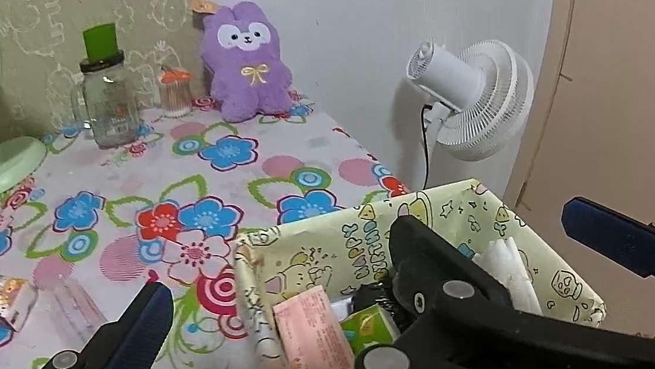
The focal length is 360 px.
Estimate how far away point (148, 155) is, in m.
0.48
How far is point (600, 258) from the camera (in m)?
0.87
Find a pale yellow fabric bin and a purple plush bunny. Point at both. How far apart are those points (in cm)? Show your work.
Pale yellow fabric bin: pixel (337, 252), depth: about 24.1 cm
Purple plush bunny: pixel (240, 42), depth: about 54.7 cm
Gap across the image: about 30.5 cm
Depth gap = 54.7 - 24.1 = 30.6 cm
Total distance = sqrt(gap across the image^2 + depth gap^2) = sqrt(30.5^2 + 30.6^2) = 43.2 cm
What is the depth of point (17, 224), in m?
0.36
